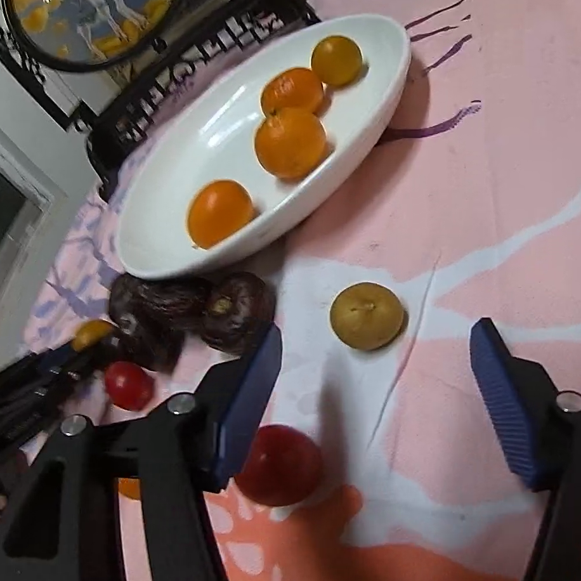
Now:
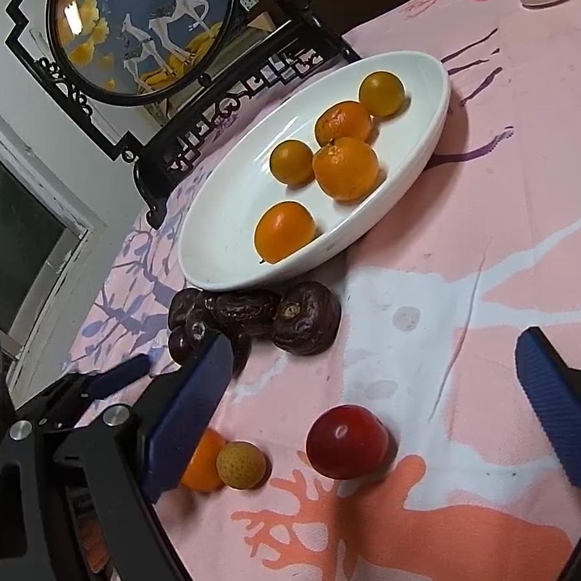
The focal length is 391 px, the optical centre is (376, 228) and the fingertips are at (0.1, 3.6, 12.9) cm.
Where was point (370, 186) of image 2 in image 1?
[314, 163]
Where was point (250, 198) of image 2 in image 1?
[194, 173]
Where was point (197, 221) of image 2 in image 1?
[139, 198]
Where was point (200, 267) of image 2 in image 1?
[137, 250]
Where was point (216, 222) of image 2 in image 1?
[157, 200]
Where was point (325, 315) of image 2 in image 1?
[257, 312]
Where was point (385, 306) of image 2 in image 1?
[324, 304]
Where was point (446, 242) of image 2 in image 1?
[397, 232]
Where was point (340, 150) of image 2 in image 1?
[281, 121]
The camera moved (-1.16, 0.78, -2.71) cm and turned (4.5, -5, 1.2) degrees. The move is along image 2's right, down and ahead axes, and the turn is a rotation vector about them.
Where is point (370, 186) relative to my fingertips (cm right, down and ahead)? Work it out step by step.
In image 1: (314, 163)
Lens distortion: small
Corrected for the turn = (314, 163) rotated by (-4.5, 5, -1.2) degrees = (348, 196)
Shift in x = 348 − 370 = -22 px
Pixels from centre = 348 − 376 = -28 px
Depth = (focal length × move right − pixels from centre × move ahead) ÷ shift = (391 × (-1.16) − (-28) × (-2.71)) ÷ (-22) = (-453.56 − 75.88) ÷ (-22) = -529.44 ÷ (-22) = 24.1 cm
Right of the camera = (x − centre x) × depth ÷ focal length = (370 − 376) × 24.1 ÷ 391 = -0.4 cm
Down from the camera = (y − centre y) × depth ÷ focal length = (186 − 228) × 24.1 ÷ 391 = -2.6 cm
From the fingertips = (right, down, depth) − fingertips = (-0.4, -2.6, 24.1) − (0.1, 3.6, 12.9) = (-0.5, -6.2, 11.2) cm
Between the fingers? no
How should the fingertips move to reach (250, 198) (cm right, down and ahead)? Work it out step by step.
In image 1: (194, 173)
Lens distortion: too large to triangulate
Depth ≈ 35.2 cm
Right of the camera ≈ -11.8 cm
Down from the camera ≈ -2.8 cm
From the fingertips = (right, down, depth) − fingertips = (-11.8, -2.8, 35.2) − (0.1, 3.6, 12.9) = (-11.9, -6.4, 22.3) cm
Between the fingers? no
